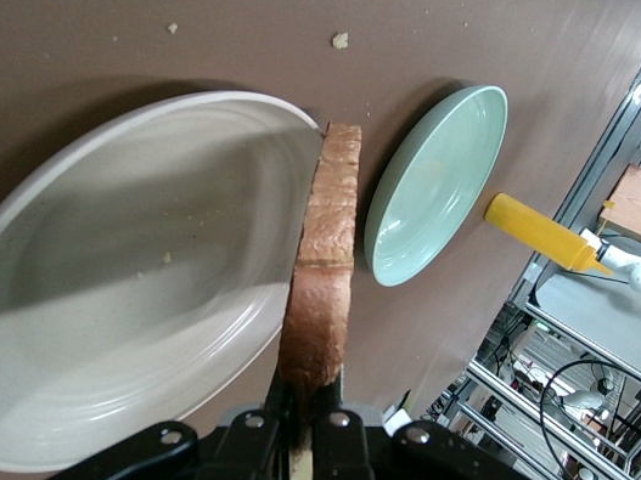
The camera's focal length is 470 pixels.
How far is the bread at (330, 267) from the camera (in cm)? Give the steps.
Real size ≈ 1.7 cm
Edges: (295, 262), (352, 271)
Size in the image = √((352 - 295)² + (271 - 262)²) = 58 px
Depth = focal length × real size / size in the image = 470 × 1.7 / 58 = 13.8 cm
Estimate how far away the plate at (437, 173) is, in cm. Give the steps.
Real size ≈ 19.0 cm
Edges: (376, 277), (488, 86)
Size in the image = √((488 - 376)² + (277 - 86)²) = 221 px
Depth = focal length × real size / size in the image = 470 × 19.0 / 221 = 40.4 cm
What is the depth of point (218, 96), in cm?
17.7
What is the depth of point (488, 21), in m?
0.38
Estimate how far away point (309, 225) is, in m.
0.15
